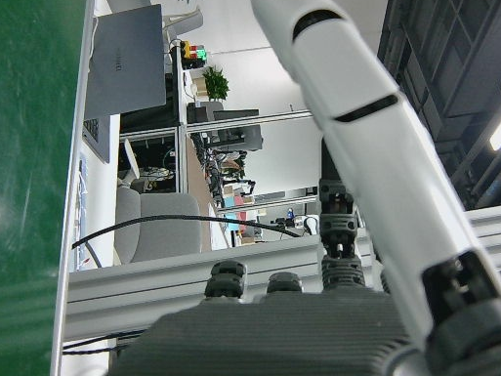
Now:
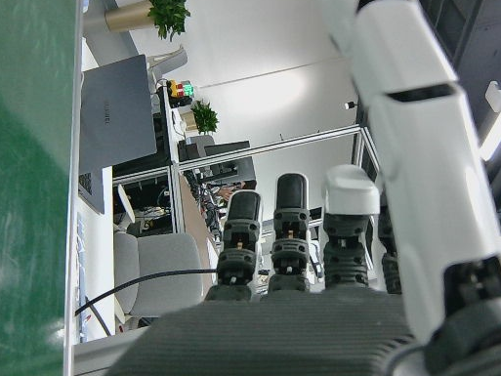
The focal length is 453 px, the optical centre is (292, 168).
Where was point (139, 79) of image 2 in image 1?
[152, 30]
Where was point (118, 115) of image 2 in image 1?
[130, 64]
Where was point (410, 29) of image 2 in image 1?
moved
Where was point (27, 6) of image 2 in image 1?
out of view
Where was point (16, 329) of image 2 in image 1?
[11, 231]
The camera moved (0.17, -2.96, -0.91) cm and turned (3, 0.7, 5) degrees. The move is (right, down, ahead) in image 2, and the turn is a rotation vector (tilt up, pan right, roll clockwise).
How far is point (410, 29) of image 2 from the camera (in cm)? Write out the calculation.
Same point in image 1: it moved, so can't triangulate
Depth by eye ≈ 11.6 cm
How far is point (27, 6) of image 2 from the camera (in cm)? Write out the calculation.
Same point in image 1: out of view, so can't triangulate
Depth by eye ≈ 36.5 cm
